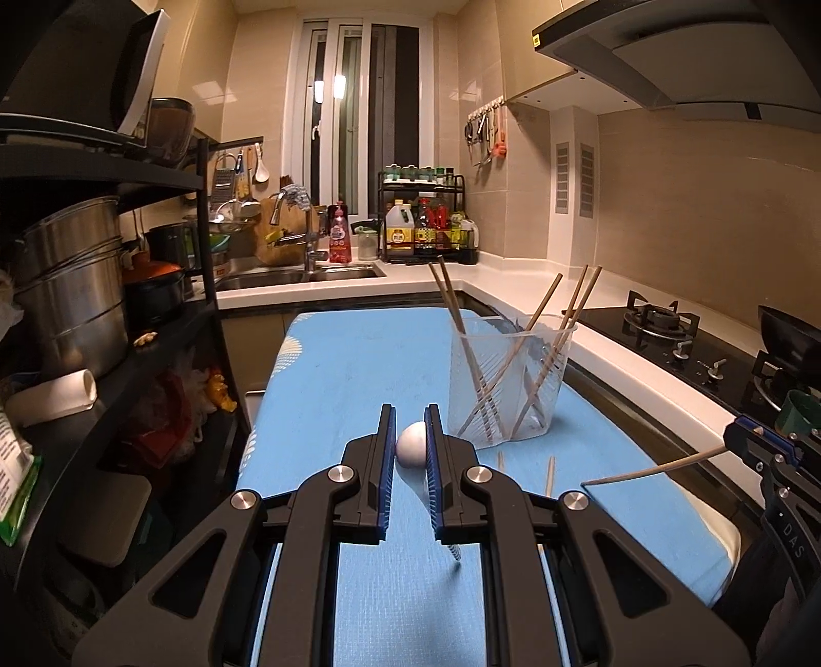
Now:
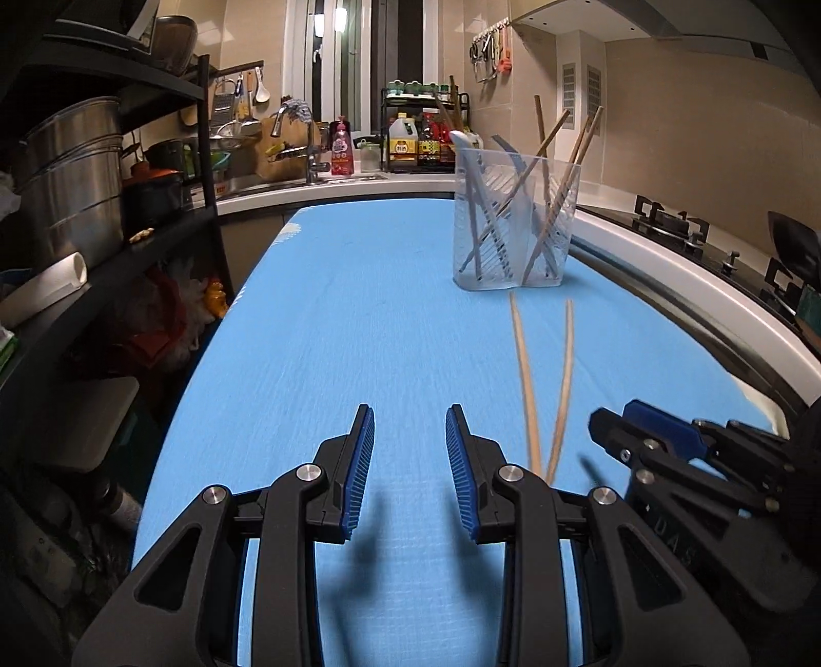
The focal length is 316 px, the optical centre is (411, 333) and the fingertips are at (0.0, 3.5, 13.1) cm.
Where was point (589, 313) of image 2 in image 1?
[570, 467]
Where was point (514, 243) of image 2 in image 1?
[505, 403]
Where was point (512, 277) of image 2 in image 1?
[502, 434]
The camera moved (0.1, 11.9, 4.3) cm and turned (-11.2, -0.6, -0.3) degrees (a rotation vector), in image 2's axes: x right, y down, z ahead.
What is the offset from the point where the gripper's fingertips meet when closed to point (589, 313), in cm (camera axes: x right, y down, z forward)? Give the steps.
Same point in image 1: (570, 467)
Lens distortion: too large to triangulate
Estimated depth ≈ 30.4 cm
Right of the camera ≈ 19.3 cm
Down from the camera ≈ -2.2 cm
From the fingertips = (right, down, depth) − fingertips = (19.3, -2.2, 30.4) − (0.0, 3.5, 13.1) = (19.3, -5.7, 17.3) cm
Between the fingers? no
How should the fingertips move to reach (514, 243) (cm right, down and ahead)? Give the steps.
Same point in image 1: (505, 403)
Lens distortion: too large to triangulate
Estimated depth ≈ 33.1 cm
Right of the camera ≈ 11.6 cm
Down from the camera ≈ -10.1 cm
From the fingertips = (right, down, depth) − fingertips = (11.6, -10.1, 33.1) − (0.0, 3.5, 13.1) = (11.6, -13.6, 20.0) cm
Between the fingers? no
